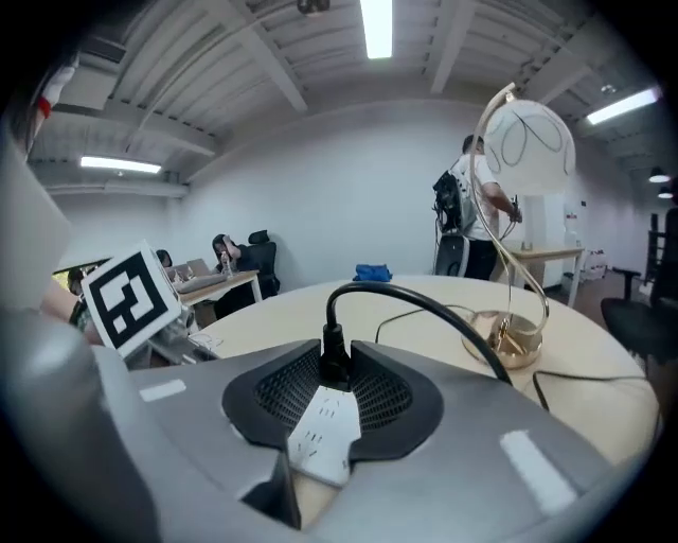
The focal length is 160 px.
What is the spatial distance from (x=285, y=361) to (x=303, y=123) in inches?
84.77

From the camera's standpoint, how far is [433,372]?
2.42 inches

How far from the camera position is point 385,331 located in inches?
12.06

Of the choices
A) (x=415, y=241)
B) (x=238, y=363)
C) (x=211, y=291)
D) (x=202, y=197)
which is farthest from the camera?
(x=202, y=197)

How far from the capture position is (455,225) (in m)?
0.952

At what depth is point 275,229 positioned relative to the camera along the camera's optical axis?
1.690m

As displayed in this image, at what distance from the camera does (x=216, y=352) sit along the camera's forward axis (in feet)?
0.842

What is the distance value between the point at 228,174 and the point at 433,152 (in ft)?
8.036

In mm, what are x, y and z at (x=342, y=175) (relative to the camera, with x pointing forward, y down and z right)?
(1454, -906, 34)

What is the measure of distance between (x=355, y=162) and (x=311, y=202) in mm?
587

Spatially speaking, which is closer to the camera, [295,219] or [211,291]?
[211,291]

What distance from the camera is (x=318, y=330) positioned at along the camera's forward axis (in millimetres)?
339

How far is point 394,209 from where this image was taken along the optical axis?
4.637 feet

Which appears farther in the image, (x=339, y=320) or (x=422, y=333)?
(x=339, y=320)

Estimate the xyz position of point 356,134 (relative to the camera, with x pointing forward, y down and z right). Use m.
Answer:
(1.341, -1.348, 0.174)

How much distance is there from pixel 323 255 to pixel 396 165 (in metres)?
1.143

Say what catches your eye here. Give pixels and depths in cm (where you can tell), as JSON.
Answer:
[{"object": "black plug", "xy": [335, 337], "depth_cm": 10.1}, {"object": "strip", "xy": [324, 424]}]

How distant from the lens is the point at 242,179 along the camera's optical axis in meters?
1.672
